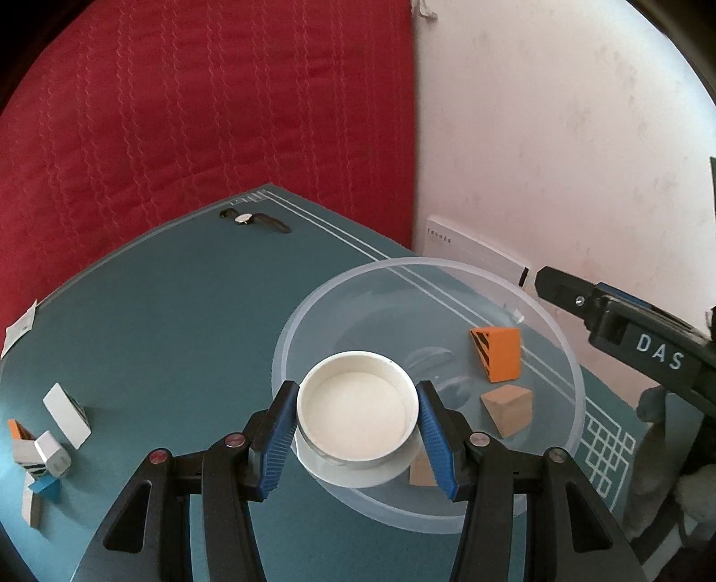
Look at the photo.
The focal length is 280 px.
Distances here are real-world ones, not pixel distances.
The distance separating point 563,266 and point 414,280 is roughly 23.4 in.
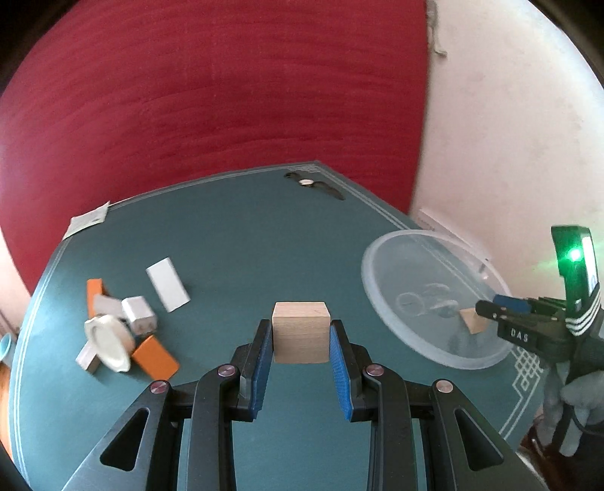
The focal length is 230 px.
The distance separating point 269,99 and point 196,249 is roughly 18.7 in.
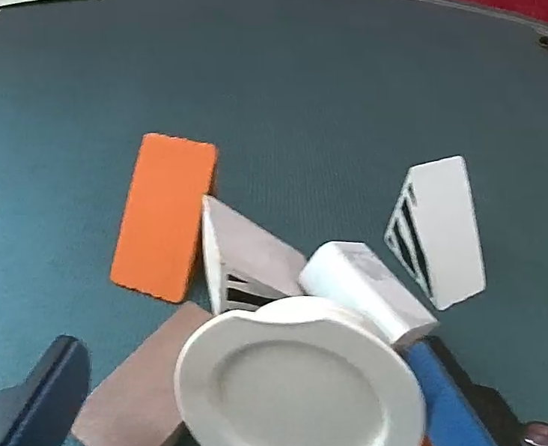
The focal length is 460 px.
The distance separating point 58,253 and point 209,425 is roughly 4.0 in.
